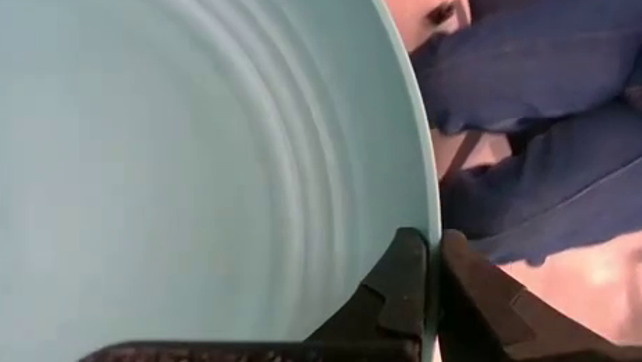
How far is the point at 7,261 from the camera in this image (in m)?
0.168

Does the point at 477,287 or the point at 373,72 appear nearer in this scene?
the point at 477,287

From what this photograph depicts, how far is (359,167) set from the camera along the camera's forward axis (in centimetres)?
12.8

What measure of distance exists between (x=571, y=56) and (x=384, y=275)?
64.3 cm

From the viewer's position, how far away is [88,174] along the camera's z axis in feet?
0.537

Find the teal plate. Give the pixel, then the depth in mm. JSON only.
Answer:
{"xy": [161, 126], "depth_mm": 157}

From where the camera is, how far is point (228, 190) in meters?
0.157

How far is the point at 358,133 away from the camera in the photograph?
0.124m

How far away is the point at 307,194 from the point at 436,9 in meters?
1.192

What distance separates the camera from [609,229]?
59.9cm

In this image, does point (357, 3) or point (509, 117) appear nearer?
point (357, 3)

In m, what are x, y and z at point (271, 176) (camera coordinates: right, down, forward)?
(-0.016, -0.001, 0.151)

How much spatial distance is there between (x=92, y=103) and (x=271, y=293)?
8.8cm

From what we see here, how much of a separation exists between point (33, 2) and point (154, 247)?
8.7 centimetres

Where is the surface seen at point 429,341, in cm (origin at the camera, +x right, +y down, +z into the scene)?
(2.2, 3.2, 8.8)

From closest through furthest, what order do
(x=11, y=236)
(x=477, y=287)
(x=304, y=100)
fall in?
(x=477, y=287) → (x=304, y=100) → (x=11, y=236)

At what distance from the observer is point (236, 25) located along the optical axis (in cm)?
13.3

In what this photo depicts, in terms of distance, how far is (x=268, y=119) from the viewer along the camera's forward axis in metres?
0.144
